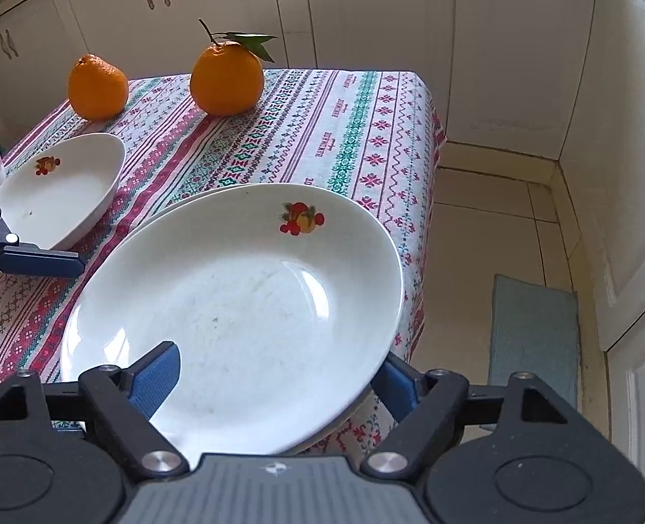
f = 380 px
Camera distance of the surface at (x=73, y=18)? 92.2 centimetres
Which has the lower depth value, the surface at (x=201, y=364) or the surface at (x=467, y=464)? the surface at (x=467, y=464)
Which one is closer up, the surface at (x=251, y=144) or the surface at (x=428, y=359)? the surface at (x=251, y=144)
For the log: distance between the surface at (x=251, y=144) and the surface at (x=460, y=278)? 69.9 centimetres
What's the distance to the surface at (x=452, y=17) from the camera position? 78.3 centimetres
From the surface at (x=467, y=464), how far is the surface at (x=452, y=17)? 102.0 centimetres
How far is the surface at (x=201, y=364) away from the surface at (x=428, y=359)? 68.8 centimetres
